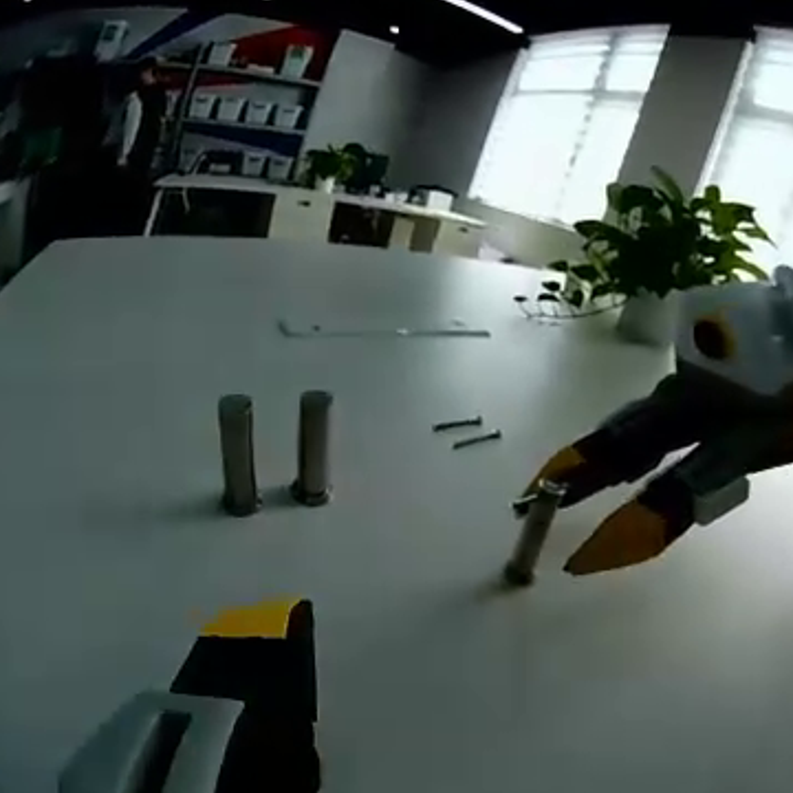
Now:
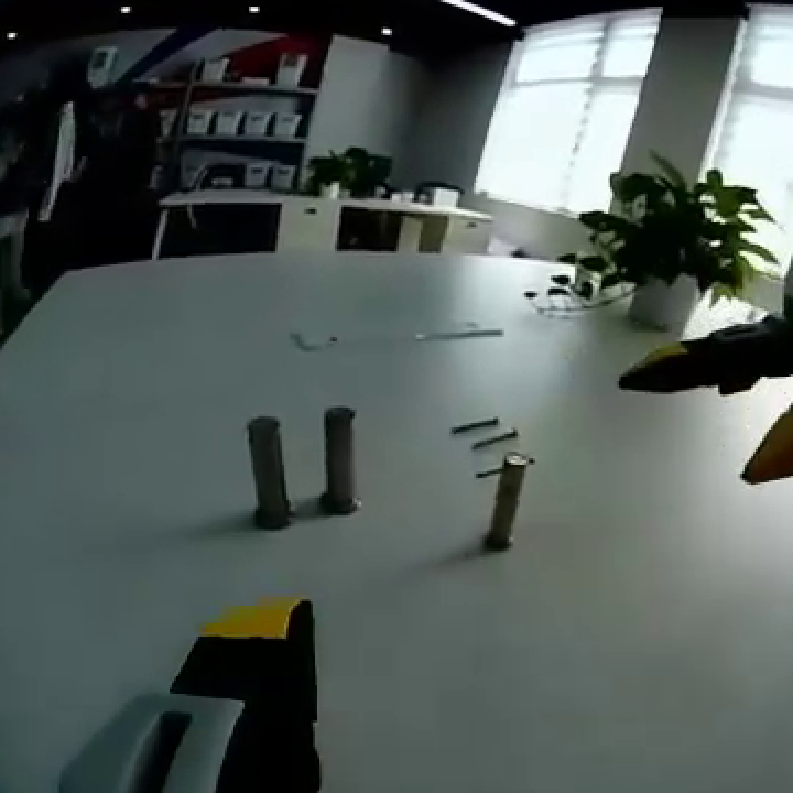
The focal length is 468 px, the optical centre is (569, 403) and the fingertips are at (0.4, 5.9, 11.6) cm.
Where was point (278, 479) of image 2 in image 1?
[247, 462]
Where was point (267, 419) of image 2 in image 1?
[239, 398]
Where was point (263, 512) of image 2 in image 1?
[229, 496]
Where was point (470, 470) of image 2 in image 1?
[451, 469]
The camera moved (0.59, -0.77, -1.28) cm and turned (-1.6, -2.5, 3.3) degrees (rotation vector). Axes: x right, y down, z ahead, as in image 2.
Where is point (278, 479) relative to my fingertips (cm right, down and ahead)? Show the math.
Same point in image 1: (247, 462)
Lens distortion: too large to triangulate
Estimated depth ≈ 22.4 cm
Right of the camera ≈ -16.4 cm
Down from the camera ≈ 4.2 cm
Offset = (right, down, depth) - fingertips = (-16.4, 4.2, 22.4) - (0.4, 5.9, 11.6) = (-16.8, -1.7, 10.8) cm
Between the fingers? no
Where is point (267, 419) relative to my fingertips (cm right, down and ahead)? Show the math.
Same point in image 1: (239, 398)
Lens distortion: noticeable, but triangulation still works here
Without the rotation = (239, 398) rotated by (1.6, 2.5, -3.3) degrees = (269, 403)
Disparity in y = 403 - 419 = -16 px
Pixels from centre = 403 - 403 = 0 px
Depth = (focal length * move down - pixels from centre * move ahead) / disparity = (468 * (-0.77) - 0 * (-1.28)) / (-16) = (-360.36 - 0) / (-16) = -360.36 / (-16) = 22.5 cm
Right of the camera ≈ -17.1 cm
Down from the camera ≈ 0.9 cm
Offset = (right, down, depth) - fingertips = (-17.1, 0.9, 22.5) - (0.4, 5.9, 11.6) = (-17.5, -5.0, 10.9) cm
Between the fingers? no
